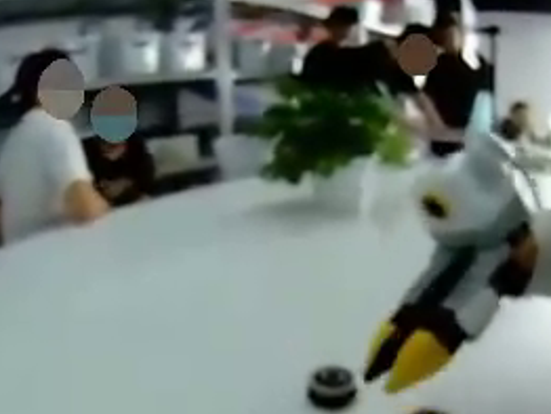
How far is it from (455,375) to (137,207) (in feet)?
3.414

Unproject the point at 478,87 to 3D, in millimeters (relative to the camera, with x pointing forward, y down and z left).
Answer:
(2085, -670, -999)

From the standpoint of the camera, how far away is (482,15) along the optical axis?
15.778 ft

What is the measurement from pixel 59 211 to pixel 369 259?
88.8 centimetres

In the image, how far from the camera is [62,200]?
111.5cm

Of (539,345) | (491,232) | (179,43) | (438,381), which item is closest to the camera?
(491,232)

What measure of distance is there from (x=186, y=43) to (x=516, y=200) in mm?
2457

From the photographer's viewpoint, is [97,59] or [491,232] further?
[97,59]

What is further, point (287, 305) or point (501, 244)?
point (287, 305)

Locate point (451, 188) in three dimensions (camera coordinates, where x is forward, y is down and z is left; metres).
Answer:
(0.296, -0.018, -0.120)

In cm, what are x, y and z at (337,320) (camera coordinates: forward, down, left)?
(49.9, 13.0, -7.1)

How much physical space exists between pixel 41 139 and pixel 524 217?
122.5cm

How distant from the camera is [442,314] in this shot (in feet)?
0.919

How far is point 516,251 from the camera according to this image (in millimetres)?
282

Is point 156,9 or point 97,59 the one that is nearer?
point 97,59

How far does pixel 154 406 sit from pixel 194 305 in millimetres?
211

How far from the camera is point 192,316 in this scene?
0.532m

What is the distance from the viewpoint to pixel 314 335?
0.467 meters

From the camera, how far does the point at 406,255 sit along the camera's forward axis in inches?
27.82

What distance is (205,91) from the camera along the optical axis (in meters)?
3.090

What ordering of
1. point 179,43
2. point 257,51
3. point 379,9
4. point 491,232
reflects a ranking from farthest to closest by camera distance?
1. point 379,9
2. point 257,51
3. point 179,43
4. point 491,232

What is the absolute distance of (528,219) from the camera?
0.978 ft

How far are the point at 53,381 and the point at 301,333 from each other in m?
0.278
